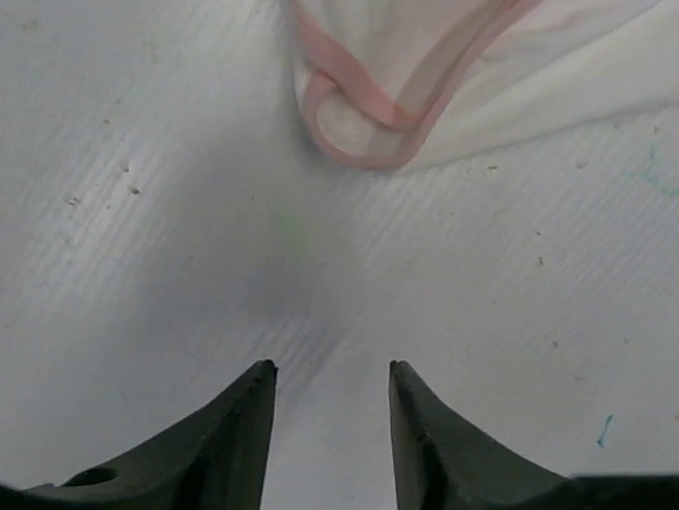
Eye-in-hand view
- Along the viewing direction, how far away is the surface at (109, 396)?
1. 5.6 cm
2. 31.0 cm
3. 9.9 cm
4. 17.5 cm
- 4
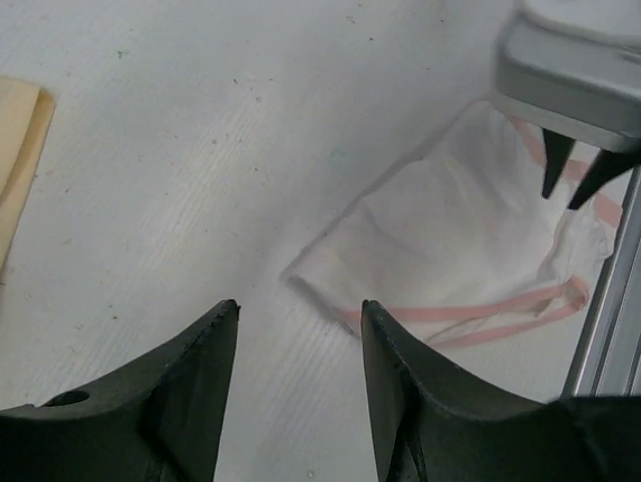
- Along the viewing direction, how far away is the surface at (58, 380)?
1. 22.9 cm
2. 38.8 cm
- 1
